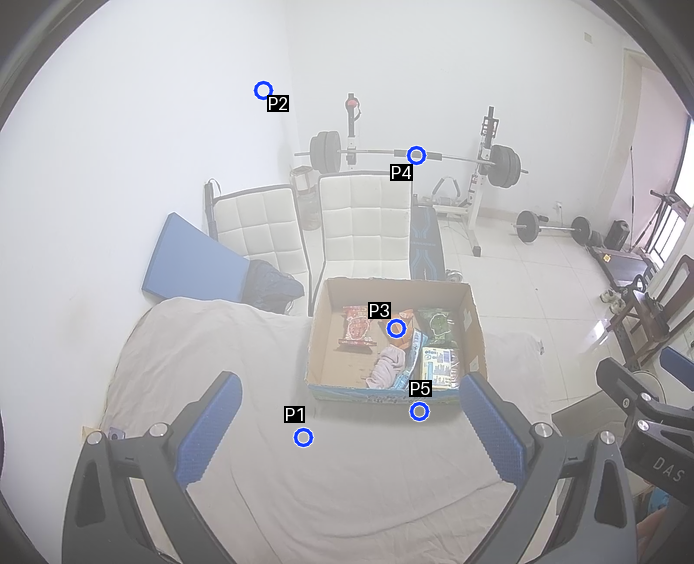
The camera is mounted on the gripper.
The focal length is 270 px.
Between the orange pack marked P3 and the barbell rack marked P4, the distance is 157.0 centimetres.
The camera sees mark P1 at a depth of 49.1 centimetres.
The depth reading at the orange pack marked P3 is 62.0 centimetres.
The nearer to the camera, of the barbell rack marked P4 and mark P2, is mark P2.
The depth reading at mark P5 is 52.5 centimetres.
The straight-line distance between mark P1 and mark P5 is 25.5 centimetres.
